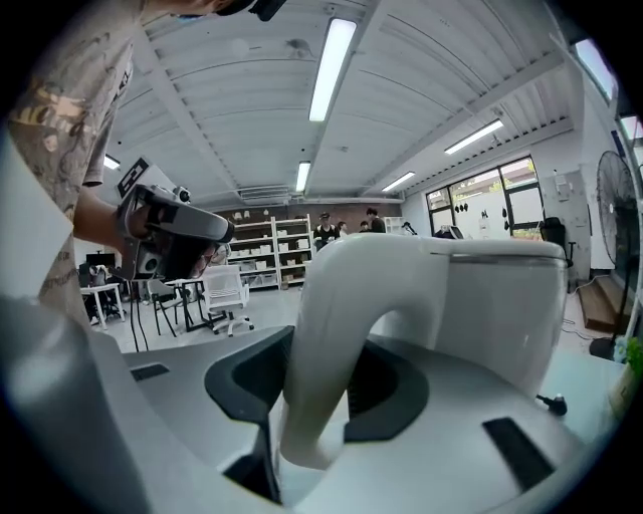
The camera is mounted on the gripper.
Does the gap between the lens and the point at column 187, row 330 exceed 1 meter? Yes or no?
Yes.
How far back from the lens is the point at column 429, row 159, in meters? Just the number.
2.921
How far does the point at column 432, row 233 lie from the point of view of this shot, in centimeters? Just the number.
442.1
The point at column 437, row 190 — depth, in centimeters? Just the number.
399.3
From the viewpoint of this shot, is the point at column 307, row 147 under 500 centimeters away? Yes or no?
Yes.
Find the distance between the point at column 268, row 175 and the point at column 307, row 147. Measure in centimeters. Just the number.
135.7
